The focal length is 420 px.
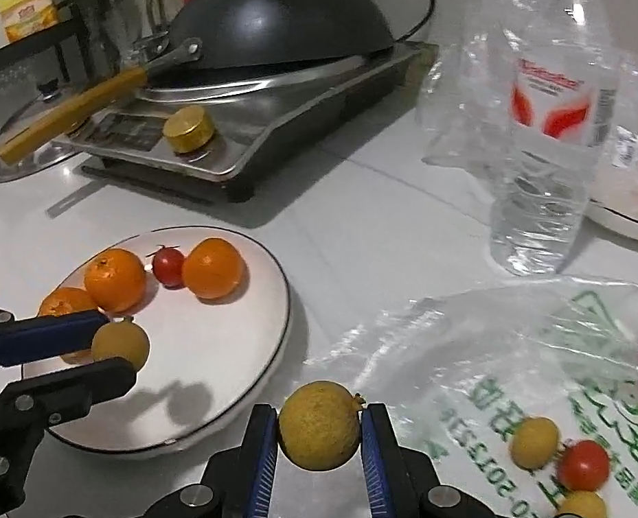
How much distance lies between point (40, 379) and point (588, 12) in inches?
12.38

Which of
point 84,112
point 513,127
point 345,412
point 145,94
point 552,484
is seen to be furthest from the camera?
point 145,94

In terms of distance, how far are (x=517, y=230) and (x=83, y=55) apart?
3.529ft

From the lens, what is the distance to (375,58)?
1.478 feet

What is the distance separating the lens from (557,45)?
0.19 metres

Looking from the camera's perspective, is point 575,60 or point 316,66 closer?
point 575,60

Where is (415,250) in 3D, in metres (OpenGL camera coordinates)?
(0.072, 0.007, -0.309)

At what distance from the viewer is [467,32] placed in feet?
1.06

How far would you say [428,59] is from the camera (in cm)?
56.4

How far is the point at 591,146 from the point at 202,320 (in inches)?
10.37

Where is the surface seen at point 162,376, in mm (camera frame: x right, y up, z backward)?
(-91, -67, -227)

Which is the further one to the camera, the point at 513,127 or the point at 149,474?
the point at 513,127

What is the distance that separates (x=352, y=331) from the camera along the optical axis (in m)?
0.24

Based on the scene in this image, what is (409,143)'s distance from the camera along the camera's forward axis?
44.9 centimetres

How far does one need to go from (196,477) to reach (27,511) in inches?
4.34

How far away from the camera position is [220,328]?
9.95 inches

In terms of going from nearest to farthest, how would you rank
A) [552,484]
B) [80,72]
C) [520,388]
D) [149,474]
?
[552,484] → [149,474] → [520,388] → [80,72]

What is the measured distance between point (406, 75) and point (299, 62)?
23.7 cm

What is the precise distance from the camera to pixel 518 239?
27.0 centimetres

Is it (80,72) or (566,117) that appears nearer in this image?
(566,117)

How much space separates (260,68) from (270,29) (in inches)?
1.91

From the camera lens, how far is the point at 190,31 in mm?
417

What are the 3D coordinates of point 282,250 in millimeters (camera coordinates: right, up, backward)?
(-27, 6, -319)
